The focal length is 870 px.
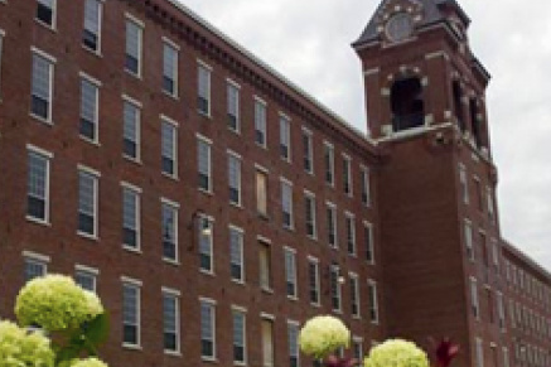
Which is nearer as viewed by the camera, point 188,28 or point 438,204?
point 188,28

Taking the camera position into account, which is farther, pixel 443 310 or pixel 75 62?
pixel 443 310

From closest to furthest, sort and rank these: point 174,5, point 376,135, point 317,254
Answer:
point 174,5
point 317,254
point 376,135

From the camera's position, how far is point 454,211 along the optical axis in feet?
163

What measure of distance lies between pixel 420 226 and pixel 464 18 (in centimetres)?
1488

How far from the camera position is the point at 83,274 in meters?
29.2

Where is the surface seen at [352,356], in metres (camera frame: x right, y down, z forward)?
(0.28, 0.62, 3.10)

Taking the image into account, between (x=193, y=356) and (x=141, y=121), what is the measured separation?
939 centimetres

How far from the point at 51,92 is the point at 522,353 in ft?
193

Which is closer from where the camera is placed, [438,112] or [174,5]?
[174,5]

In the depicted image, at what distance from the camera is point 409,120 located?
54018mm

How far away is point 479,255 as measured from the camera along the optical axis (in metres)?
52.6

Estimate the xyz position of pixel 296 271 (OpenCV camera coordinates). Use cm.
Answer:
(106, 438, 4284)

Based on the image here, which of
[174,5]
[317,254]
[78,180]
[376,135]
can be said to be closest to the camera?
[78,180]

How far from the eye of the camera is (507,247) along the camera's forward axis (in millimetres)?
77180

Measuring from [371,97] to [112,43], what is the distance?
23.8 m

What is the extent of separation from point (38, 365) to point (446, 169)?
49196 millimetres

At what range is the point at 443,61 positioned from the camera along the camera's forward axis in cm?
5175

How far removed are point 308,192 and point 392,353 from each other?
138 ft

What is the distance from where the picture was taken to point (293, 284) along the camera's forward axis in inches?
1666

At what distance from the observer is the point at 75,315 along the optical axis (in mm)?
2704

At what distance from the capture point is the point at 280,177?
1694 inches

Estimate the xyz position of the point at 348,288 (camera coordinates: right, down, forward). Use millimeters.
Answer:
(3958, 5664, 46702)
